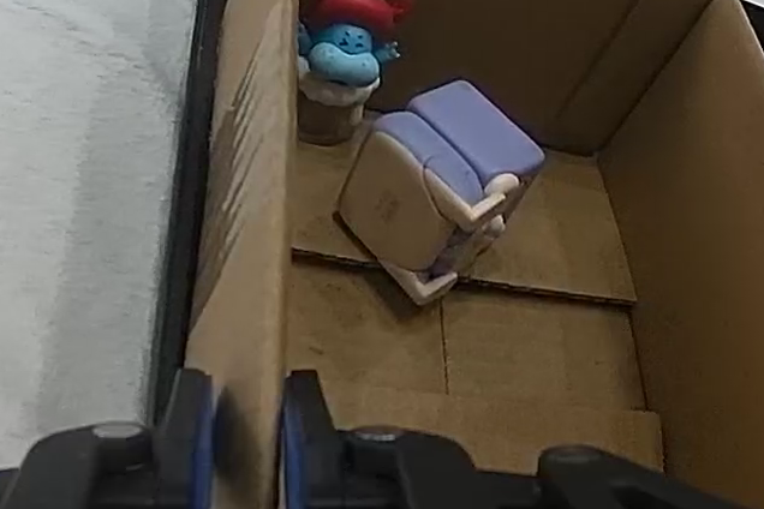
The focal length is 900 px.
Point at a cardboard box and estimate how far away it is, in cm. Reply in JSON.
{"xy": [664, 306], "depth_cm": 27.3}
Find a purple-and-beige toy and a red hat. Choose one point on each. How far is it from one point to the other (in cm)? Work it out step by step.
Purple-and-beige toy: pixel (437, 175), depth ≈ 24.3 cm
Red hat: pixel (344, 3), depth ≈ 27.6 cm
Gap across the image ≈ 5.9 cm
Depth gap = 27.6 − 24.3 = 3.3 cm
Total distance = √(gap across the image² + depth gap²) = √(5.9² + 3.3²) = 6.8 cm
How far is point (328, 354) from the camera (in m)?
0.258
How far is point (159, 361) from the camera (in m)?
0.242
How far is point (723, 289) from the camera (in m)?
0.246
